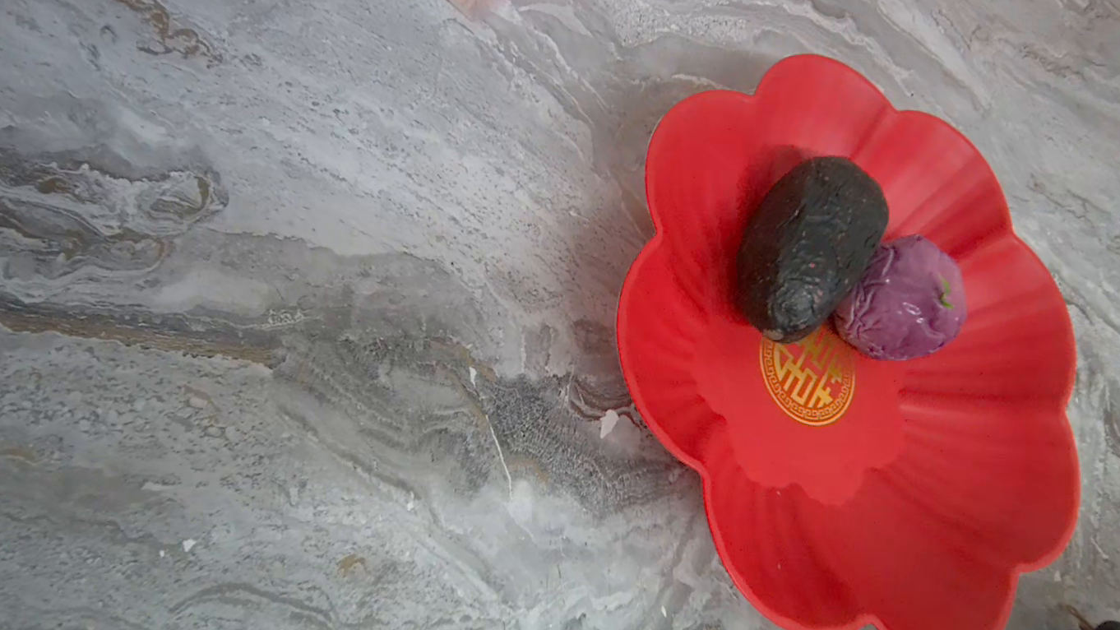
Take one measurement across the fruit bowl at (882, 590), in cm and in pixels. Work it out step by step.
Physical size ~ 24.4 cm
Edges: (706, 92), (1002, 629)
Size in pixels = sqrt((1002 - 706)**2 + (629 - 92)**2) = 613 px
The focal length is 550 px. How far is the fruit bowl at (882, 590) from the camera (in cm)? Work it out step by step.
Depth = focal length * physical size / size in pixels = 550 * 24.4 / 613 = 21.9 cm
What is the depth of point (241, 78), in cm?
22.1
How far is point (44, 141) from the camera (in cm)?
19.4
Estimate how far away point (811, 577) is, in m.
0.22
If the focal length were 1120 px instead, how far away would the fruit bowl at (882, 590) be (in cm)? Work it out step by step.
Depth = focal length * physical size / size in pixels = 1120 * 24.4 / 613 = 44.6 cm
